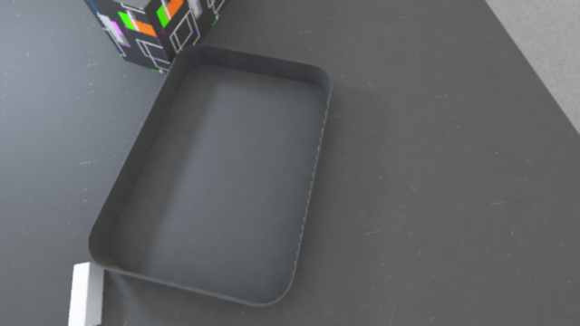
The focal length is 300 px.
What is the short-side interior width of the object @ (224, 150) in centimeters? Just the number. 23.6
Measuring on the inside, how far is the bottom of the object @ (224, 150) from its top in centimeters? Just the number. 4.4
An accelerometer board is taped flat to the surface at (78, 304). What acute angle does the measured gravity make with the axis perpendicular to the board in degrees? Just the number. 0
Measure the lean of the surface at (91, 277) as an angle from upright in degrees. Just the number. 2
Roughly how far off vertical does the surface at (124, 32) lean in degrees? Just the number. 0
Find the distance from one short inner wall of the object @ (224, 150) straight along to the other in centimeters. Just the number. 33.2
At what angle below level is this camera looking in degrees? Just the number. 66
